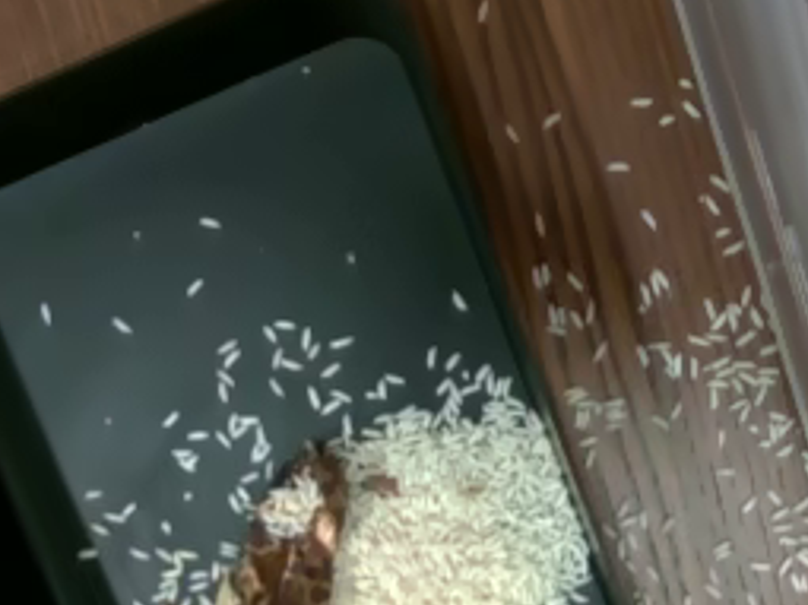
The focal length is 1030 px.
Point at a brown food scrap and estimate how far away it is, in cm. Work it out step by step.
Location: (274, 600)
Edge pixels: (246, 553), (330, 590)
Size in the image = √((330 − 246)² + (590 − 553)²) = 92 px
Real size ≈ 2.6 cm
Depth = focal length × real size / size in the image = 1030 × 2.6 / 92 = 29.1 cm
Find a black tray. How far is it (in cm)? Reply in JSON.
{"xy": [251, 121], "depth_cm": 29.6}
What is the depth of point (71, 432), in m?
0.318
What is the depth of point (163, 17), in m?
0.297
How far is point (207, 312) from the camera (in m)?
0.307
